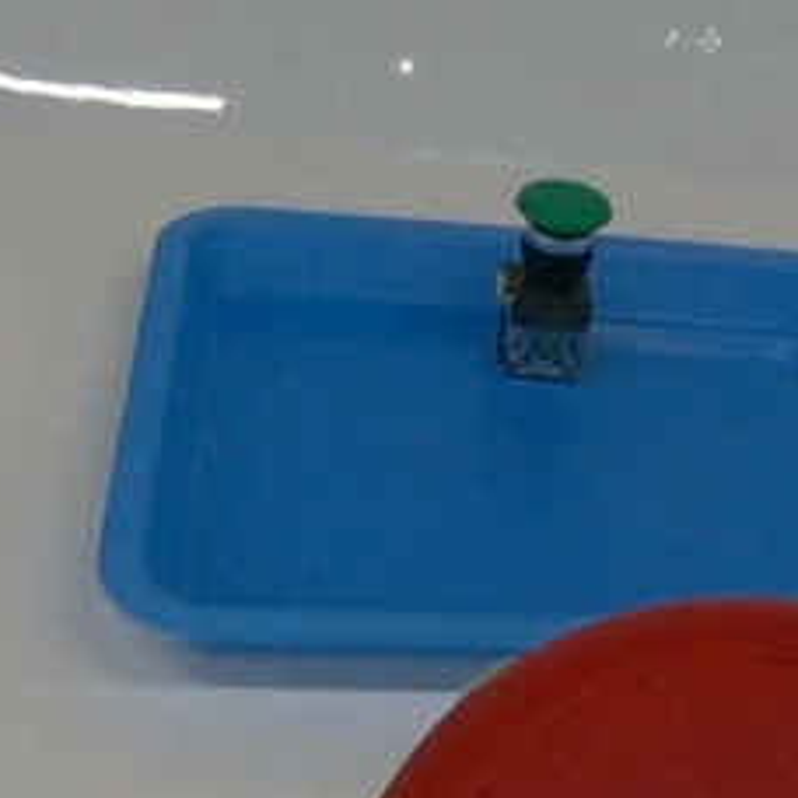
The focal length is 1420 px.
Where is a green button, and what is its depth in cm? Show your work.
Position in the image: (561, 204)
Edge pixels: (519, 210), (610, 210)
Apparent size = 610 - 519 = 91 px
Real size ~ 3.5 cm
Depth = focal length * real size / apparent size = 1420 * 3.5 / 91 = 54.6 cm
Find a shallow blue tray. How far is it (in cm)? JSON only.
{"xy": [334, 474], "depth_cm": 51.3}
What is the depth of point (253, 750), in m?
0.413
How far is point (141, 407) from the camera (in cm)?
47.9
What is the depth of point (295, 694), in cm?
43.0
